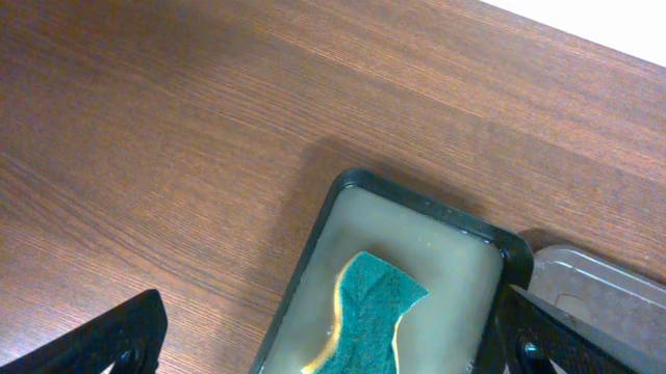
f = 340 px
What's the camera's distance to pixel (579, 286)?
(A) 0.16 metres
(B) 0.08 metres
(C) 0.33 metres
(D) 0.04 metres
C
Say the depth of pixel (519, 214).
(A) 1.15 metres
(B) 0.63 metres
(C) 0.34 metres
C
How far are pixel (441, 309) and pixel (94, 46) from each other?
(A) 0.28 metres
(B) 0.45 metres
B
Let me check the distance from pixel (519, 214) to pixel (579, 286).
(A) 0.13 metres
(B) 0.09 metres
B
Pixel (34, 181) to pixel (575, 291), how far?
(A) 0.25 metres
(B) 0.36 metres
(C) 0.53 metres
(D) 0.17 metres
C
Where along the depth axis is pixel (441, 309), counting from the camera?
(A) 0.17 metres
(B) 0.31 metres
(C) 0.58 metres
B
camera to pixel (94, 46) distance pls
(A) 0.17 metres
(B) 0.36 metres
B
